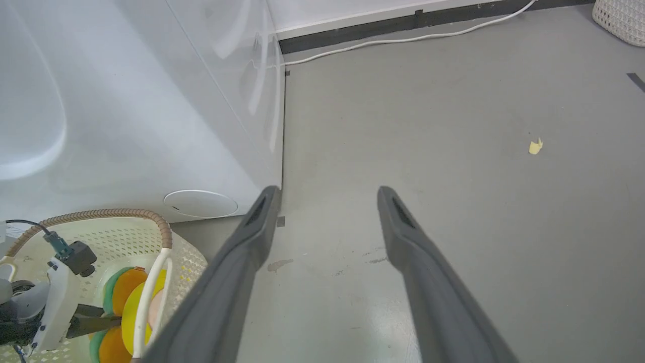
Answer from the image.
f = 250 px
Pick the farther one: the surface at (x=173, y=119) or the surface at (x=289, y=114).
The surface at (x=289, y=114).

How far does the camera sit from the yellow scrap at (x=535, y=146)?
49.8 centimetres.

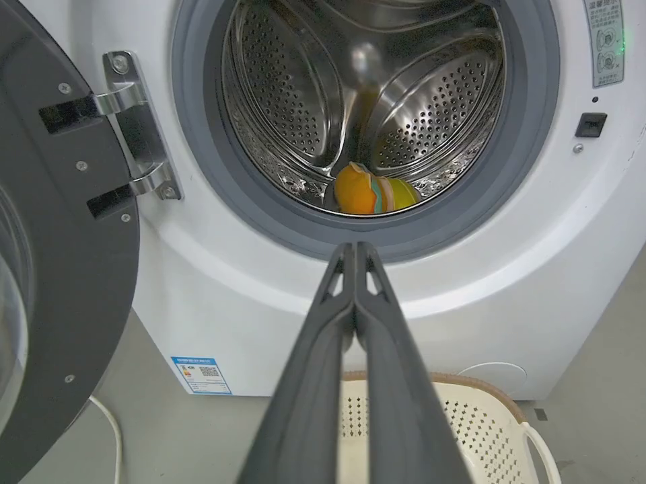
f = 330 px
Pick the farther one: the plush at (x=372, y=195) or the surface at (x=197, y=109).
The plush at (x=372, y=195).

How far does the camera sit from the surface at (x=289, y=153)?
45.1 centimetres.

